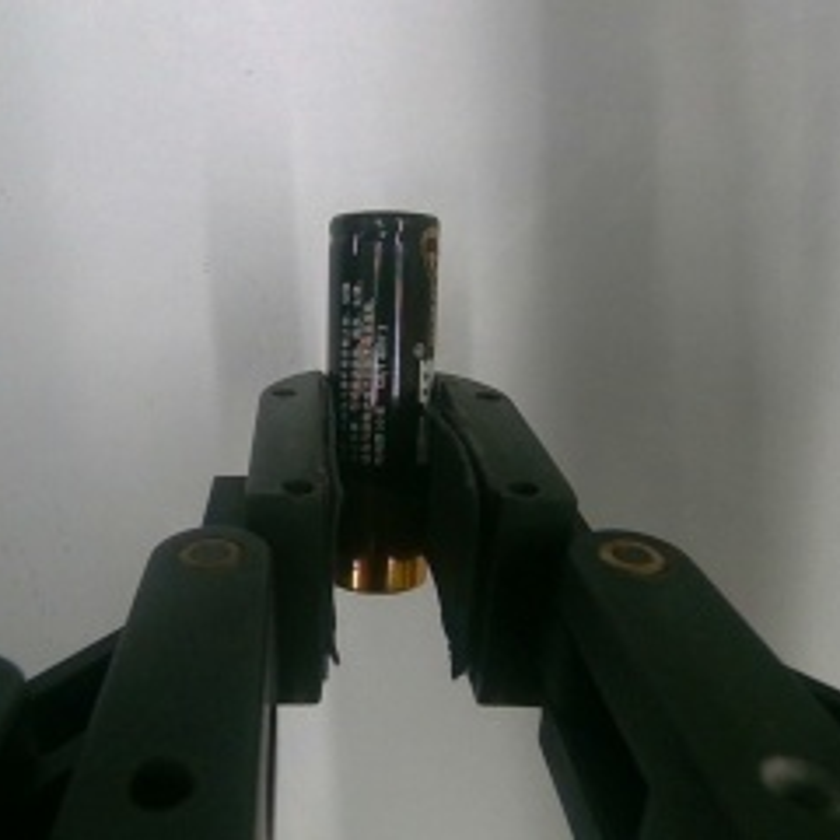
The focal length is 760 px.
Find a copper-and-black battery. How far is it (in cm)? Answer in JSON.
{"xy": [383, 243], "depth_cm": 9.5}
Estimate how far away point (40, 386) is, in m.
0.138
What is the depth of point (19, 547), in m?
0.143
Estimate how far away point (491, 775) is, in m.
0.159
